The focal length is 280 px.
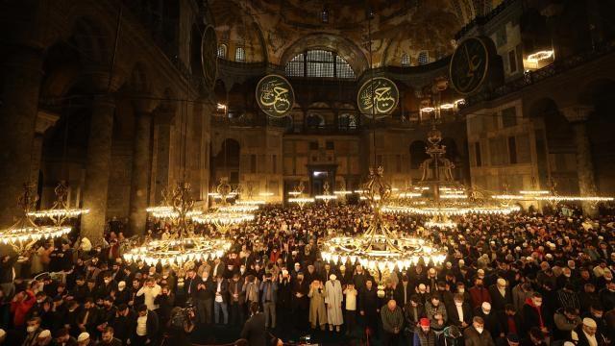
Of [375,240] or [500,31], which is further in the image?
[500,31]

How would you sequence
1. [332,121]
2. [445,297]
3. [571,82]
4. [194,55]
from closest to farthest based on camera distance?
[445,297]
[571,82]
[194,55]
[332,121]

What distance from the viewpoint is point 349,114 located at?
2448 cm

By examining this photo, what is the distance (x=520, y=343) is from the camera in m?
4.08

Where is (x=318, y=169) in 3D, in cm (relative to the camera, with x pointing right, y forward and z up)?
(86, 2214, 26)

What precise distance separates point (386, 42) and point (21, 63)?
20.9 m

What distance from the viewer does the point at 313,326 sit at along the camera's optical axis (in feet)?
17.6

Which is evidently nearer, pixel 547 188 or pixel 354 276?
pixel 354 276

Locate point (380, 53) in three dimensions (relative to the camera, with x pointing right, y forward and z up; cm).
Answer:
(542, 2117, 894)

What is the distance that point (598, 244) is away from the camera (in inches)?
277

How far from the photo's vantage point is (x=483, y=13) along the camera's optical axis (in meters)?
15.6

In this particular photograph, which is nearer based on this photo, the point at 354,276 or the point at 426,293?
the point at 426,293

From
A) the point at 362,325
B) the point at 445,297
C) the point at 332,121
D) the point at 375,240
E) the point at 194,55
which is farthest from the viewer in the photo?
the point at 332,121

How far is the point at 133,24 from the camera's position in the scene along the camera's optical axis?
7730 mm

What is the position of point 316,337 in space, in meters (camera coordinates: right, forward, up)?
(0.17, 5.14, -2.99)

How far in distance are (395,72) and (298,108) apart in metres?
8.06

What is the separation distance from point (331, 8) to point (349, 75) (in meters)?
5.54

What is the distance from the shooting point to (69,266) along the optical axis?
6.14 meters

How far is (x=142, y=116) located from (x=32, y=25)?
515cm

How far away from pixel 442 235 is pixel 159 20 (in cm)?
1201

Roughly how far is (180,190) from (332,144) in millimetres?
19182

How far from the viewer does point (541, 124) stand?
13.4 metres

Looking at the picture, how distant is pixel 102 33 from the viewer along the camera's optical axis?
22.4ft
